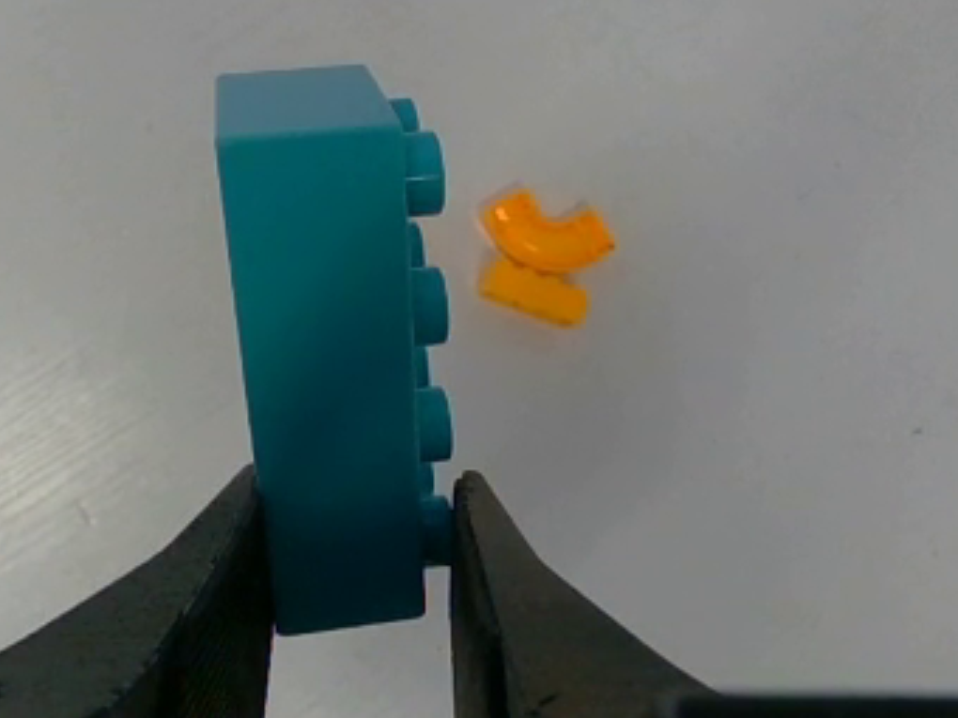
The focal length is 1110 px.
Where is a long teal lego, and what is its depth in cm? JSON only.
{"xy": [328, 161], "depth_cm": 11.2}
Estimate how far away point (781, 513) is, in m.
0.366
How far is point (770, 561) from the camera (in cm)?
36.5
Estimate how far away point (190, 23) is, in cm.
34.3
